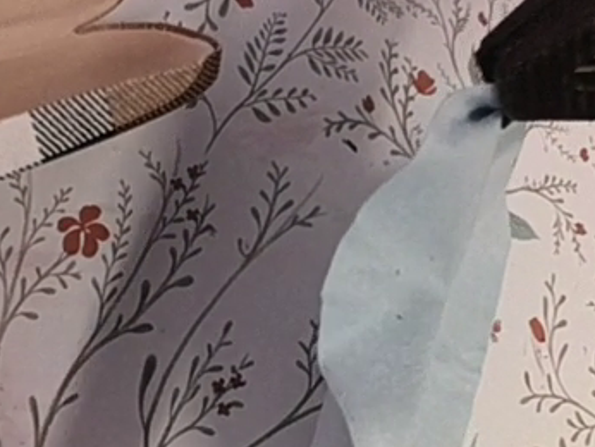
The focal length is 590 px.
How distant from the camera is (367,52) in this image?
21.7 centimetres

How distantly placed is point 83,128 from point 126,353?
64mm

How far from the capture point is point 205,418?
0.15 m

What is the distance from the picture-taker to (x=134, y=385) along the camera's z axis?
14.5cm

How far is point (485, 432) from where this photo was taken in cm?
18.8

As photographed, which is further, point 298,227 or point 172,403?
point 298,227

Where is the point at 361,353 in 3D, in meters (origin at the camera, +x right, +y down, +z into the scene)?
(0.012, 0.024, 0.107)

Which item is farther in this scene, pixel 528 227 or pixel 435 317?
pixel 528 227

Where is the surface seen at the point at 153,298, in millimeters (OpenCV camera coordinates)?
(-39, 20, 154)

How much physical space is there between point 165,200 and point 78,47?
0.05 m

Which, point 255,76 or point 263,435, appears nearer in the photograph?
point 263,435

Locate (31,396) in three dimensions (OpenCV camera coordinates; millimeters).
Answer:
(-67, 43, 132)

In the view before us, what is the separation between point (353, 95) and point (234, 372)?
0.350ft

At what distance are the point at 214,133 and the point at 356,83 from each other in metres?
0.06

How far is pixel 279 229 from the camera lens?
178 millimetres

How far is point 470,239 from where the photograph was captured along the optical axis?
119 millimetres

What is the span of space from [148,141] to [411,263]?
3.57 inches

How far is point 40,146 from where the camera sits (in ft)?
0.35

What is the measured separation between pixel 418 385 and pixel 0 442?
0.329 ft

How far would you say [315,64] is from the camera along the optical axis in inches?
8.02

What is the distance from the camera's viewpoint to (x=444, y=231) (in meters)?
0.12

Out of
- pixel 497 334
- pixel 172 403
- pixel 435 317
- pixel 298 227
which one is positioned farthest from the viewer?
pixel 497 334

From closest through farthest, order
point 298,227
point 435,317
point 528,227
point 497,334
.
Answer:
point 435,317 → point 298,227 → point 497,334 → point 528,227
